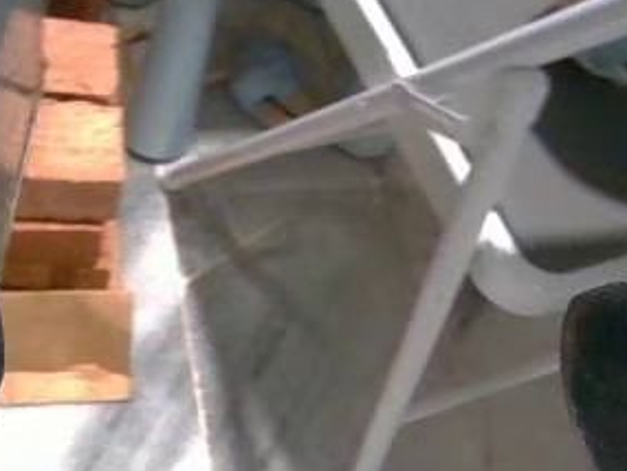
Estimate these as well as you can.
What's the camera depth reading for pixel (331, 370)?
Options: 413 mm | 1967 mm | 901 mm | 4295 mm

901 mm

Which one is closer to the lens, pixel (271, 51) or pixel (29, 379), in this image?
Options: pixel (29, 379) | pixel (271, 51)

pixel (29, 379)

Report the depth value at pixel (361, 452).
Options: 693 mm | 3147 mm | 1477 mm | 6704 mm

693 mm

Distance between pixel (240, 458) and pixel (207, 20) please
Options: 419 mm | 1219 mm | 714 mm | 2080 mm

419 mm

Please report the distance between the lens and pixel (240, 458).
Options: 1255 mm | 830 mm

830 mm

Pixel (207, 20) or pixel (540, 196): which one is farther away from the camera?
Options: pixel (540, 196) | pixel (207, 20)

pixel (207, 20)

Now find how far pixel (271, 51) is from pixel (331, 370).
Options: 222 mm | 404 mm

404 mm

